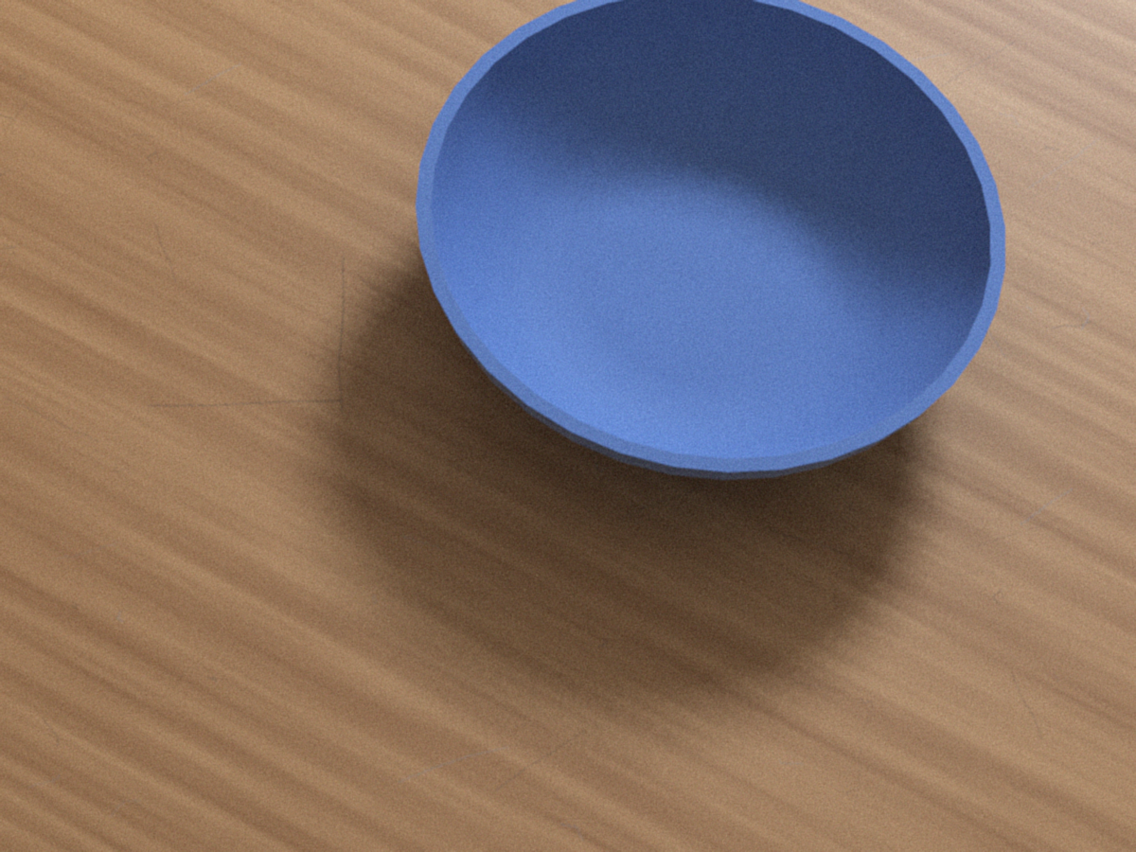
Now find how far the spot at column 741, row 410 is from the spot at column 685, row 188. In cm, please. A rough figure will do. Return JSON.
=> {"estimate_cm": 5}
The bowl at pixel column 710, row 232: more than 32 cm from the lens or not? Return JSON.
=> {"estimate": true}
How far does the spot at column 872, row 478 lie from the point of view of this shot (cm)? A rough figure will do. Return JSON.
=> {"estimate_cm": 67}
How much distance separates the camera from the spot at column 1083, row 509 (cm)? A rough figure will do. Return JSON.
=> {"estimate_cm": 67}
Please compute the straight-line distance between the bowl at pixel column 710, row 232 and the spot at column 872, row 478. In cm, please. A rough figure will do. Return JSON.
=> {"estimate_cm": 6}
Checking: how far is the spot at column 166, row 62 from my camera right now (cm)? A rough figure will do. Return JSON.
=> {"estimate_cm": 71}
